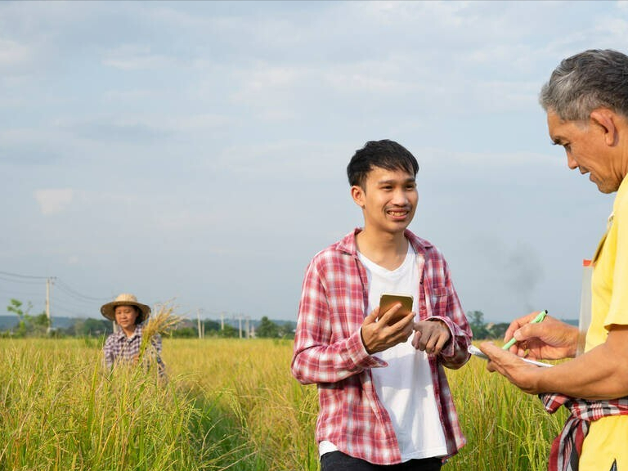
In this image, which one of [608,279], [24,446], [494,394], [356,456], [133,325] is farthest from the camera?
[133,325]

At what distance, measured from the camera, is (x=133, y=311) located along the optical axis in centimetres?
830

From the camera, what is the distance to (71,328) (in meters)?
21.2

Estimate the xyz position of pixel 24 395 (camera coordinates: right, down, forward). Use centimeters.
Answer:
(-154, 85, 421)

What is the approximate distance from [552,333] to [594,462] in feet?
1.82

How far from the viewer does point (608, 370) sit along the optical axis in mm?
1741

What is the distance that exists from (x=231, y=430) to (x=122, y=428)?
3059 millimetres

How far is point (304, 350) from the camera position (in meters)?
2.93

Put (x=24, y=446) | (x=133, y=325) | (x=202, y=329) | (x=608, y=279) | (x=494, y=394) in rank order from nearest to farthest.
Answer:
1. (x=608, y=279)
2. (x=24, y=446)
3. (x=494, y=394)
4. (x=133, y=325)
5. (x=202, y=329)

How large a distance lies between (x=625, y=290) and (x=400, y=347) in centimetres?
139

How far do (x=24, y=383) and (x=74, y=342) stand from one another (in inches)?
236

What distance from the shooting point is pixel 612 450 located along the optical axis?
1.83 m

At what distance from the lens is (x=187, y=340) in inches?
775

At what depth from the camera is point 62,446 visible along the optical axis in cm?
387

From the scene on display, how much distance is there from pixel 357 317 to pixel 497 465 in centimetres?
200

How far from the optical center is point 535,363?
2055mm

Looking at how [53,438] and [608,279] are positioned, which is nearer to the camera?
[608,279]

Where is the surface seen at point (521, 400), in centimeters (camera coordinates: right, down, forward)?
(135, 107, 500)

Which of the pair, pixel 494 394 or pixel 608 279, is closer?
pixel 608 279

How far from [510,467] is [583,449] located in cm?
261

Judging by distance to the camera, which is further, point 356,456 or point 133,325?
point 133,325

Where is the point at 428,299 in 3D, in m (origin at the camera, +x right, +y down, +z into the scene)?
(0.46, 0.26, 3.07)

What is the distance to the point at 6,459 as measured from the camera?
371cm
